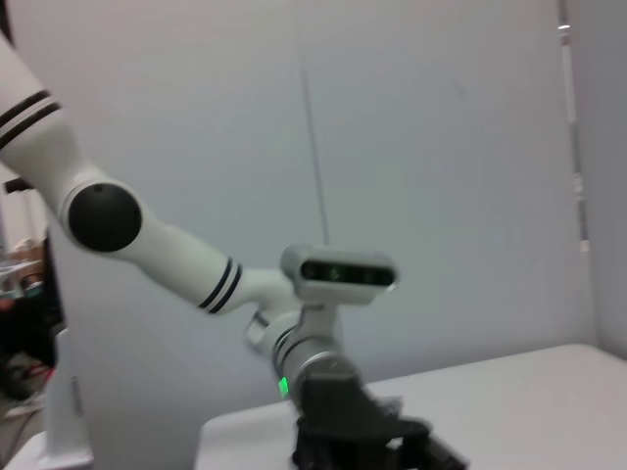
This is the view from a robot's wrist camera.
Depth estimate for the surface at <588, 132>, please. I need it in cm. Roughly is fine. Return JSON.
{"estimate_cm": 93}
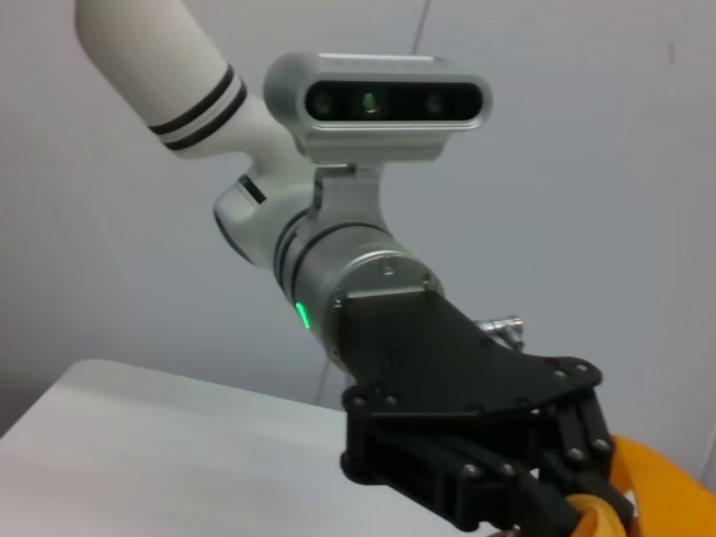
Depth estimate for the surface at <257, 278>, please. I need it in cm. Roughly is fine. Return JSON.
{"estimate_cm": 75}
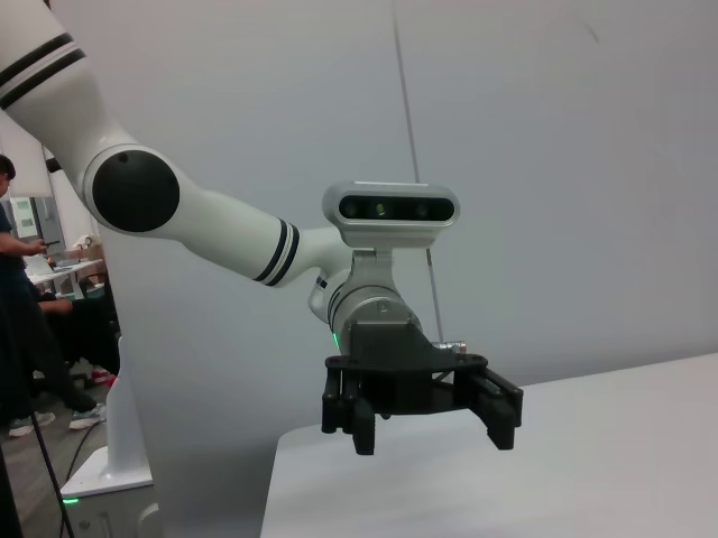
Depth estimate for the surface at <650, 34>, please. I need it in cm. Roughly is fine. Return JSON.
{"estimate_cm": 86}
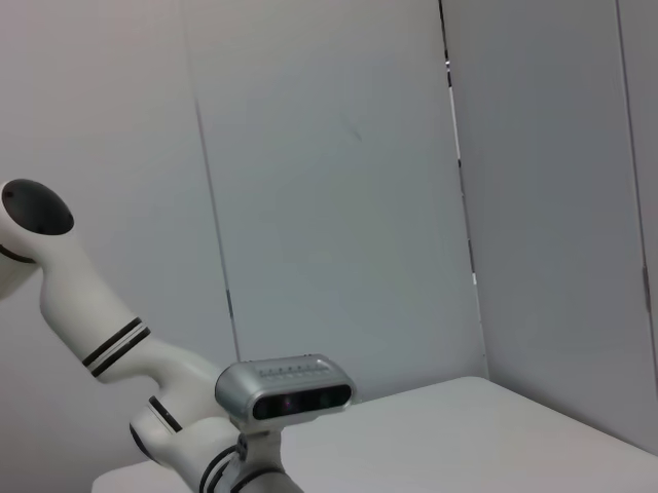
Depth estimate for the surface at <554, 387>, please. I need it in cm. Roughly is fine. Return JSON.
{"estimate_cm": 92}
